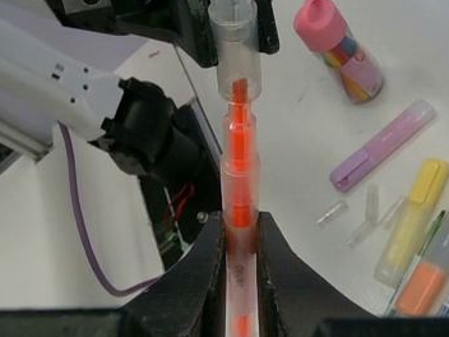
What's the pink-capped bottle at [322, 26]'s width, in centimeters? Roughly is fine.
Just about 3 cm.
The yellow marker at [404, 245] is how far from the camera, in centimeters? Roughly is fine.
Maybe 42 cm.
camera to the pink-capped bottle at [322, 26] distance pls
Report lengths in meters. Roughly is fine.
The pink-capped bottle at [322, 26] sits about 0.44 m away.
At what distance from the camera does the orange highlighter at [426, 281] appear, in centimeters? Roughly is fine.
It's 39 cm away.
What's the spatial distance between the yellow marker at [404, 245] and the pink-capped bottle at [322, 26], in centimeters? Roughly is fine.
Estimated: 20 cm.
